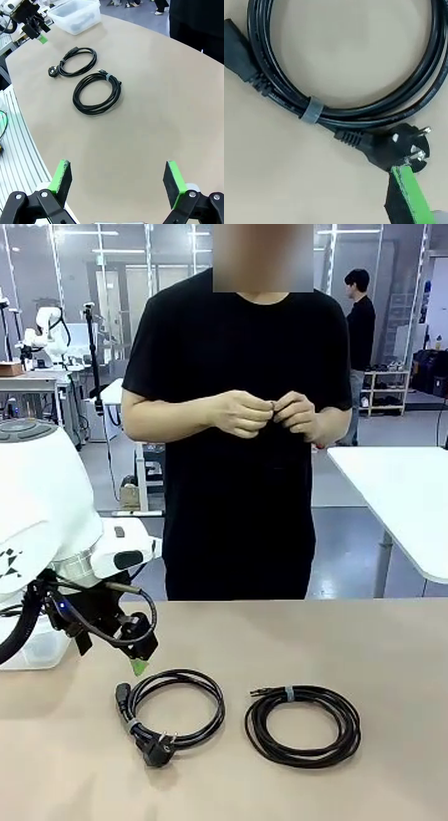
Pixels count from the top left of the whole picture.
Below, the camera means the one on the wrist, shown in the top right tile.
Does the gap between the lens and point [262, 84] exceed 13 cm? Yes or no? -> yes
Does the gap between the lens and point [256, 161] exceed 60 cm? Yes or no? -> no
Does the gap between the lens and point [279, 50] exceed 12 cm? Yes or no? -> yes
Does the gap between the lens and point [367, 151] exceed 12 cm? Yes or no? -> yes
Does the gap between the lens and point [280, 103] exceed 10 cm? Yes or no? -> yes
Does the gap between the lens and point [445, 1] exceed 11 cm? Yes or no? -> yes
